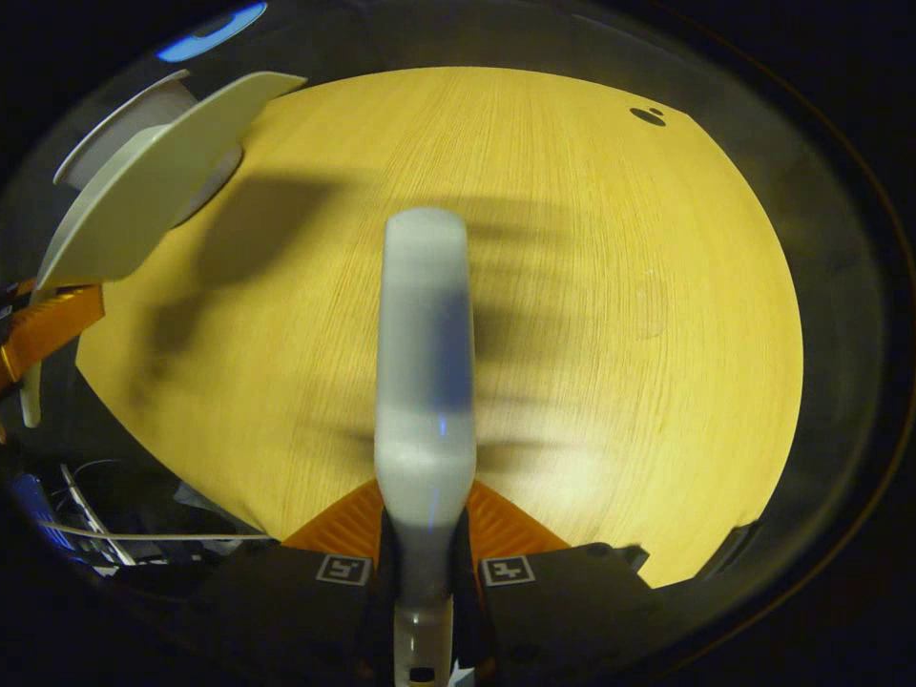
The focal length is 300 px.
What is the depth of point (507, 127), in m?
0.22
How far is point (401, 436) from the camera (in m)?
0.10
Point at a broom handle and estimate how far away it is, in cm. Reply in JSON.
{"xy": [424, 382], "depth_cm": 10.4}
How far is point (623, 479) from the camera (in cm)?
15.2
